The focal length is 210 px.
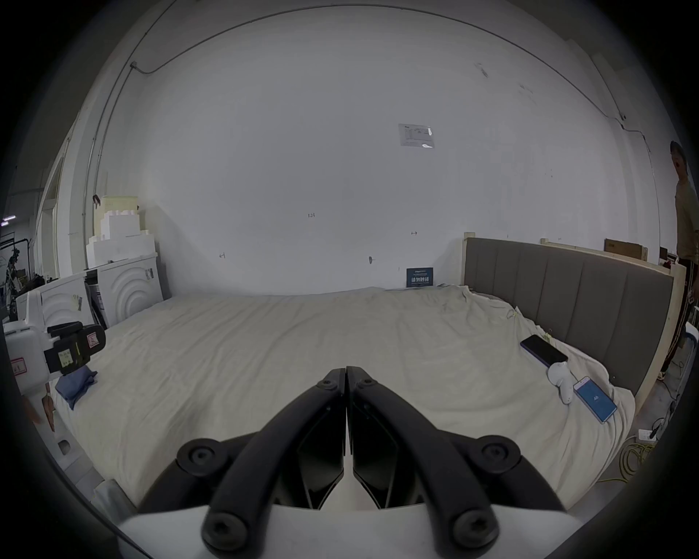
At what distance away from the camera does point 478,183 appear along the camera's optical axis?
110.3 centimetres

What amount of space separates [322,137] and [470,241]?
1.077 meters

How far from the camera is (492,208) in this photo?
1.137 metres

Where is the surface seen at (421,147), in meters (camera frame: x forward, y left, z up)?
(1.067, -0.445, 0.820)

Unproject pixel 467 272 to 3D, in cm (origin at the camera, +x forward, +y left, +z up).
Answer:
(109.0, -68.9, 4.2)

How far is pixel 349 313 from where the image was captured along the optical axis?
862 millimetres

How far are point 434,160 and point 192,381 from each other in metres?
1.544

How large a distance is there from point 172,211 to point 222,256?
0.631 m

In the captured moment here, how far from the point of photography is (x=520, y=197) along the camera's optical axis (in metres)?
1.106

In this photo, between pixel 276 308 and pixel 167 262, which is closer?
pixel 276 308

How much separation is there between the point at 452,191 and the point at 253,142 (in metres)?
1.317

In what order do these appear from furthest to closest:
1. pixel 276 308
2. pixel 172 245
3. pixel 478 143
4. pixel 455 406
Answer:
pixel 172 245
pixel 478 143
pixel 276 308
pixel 455 406

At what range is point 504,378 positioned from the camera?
1.228ft

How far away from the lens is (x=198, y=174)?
109.4 cm

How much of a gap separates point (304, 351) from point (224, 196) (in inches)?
46.20

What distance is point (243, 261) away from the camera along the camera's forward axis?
1.231 metres

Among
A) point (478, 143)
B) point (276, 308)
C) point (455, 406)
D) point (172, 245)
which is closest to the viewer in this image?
point (455, 406)

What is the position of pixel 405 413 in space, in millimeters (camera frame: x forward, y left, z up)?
(62, -20, -47)

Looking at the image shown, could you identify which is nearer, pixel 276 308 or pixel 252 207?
pixel 276 308

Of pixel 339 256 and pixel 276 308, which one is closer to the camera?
pixel 276 308

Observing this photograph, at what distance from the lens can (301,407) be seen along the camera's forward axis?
0.067 m

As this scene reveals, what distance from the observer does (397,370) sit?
1.583 ft

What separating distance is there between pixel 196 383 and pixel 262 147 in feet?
4.293
